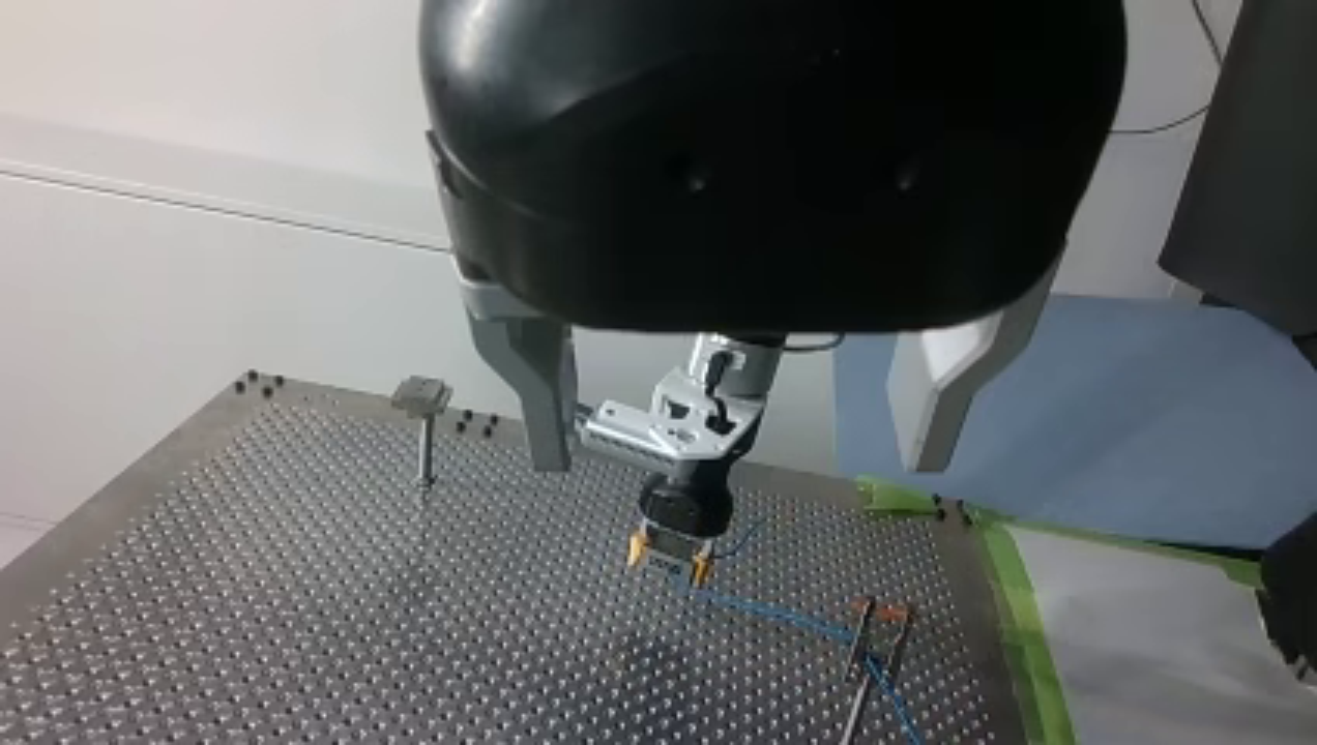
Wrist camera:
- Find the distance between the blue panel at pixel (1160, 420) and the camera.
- The blue panel at pixel (1160, 420) appears at a camera distance of 120.4 centimeters.
